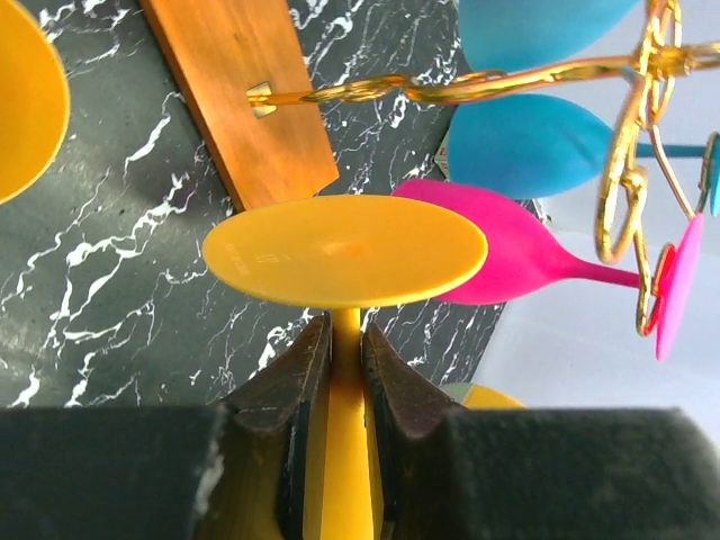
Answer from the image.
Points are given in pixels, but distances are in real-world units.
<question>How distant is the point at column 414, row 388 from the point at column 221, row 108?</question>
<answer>about 13.4 in</answer>
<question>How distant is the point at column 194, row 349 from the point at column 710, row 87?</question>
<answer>about 27.8 in</answer>
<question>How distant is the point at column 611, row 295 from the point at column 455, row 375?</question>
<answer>about 14.3 in</answer>
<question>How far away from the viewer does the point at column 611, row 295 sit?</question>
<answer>about 34.7 in</answer>
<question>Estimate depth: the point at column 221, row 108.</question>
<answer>about 14.3 in</answer>
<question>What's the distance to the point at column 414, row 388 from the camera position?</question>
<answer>about 3.5 in</answer>
